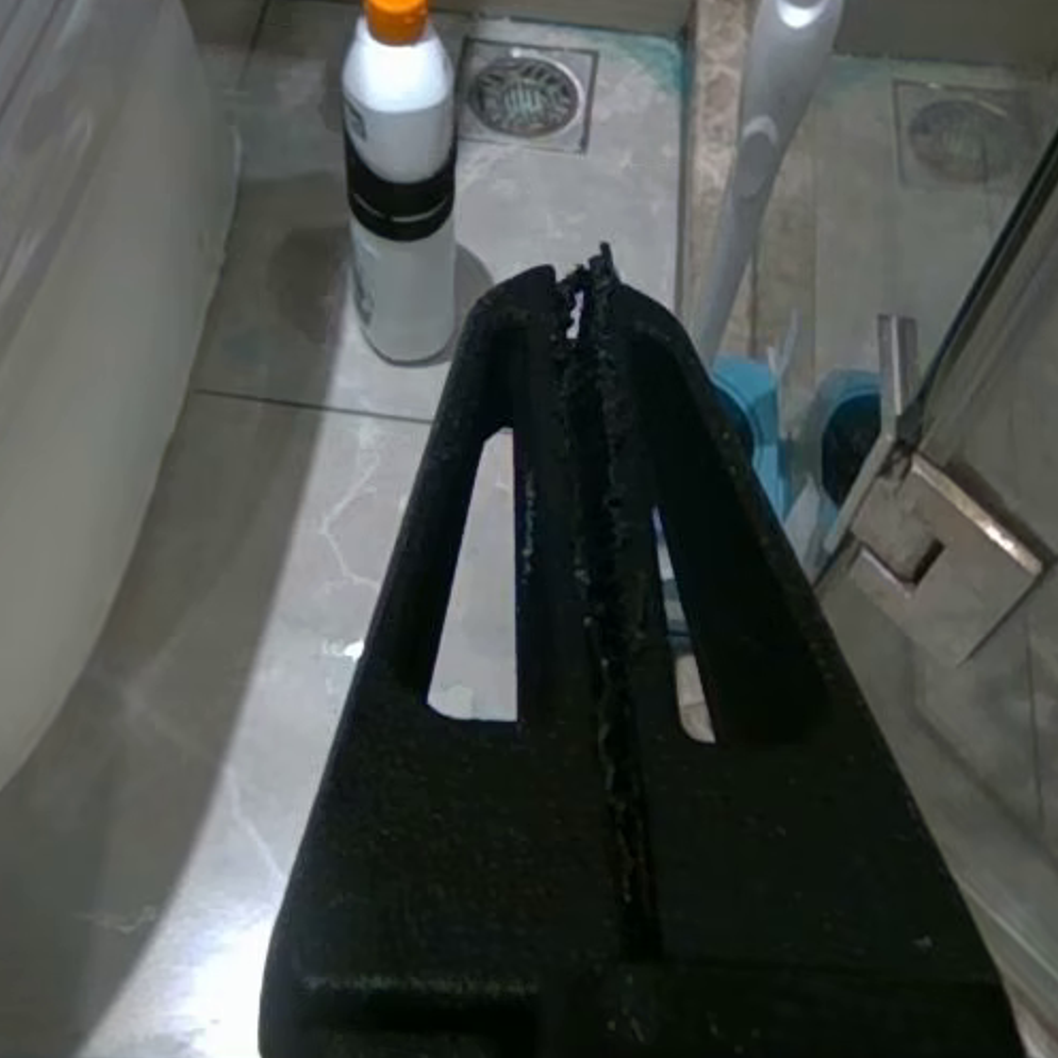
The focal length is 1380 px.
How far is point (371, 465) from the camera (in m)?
0.856
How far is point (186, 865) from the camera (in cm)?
73.3
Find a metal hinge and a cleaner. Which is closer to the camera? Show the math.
Metal hinge: pixel (950, 554), depth ≈ 47.5 cm
Cleaner: pixel (401, 171), depth ≈ 74.8 cm
Comparison: 47.5 < 74.8
Answer: metal hinge
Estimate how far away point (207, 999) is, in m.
0.700
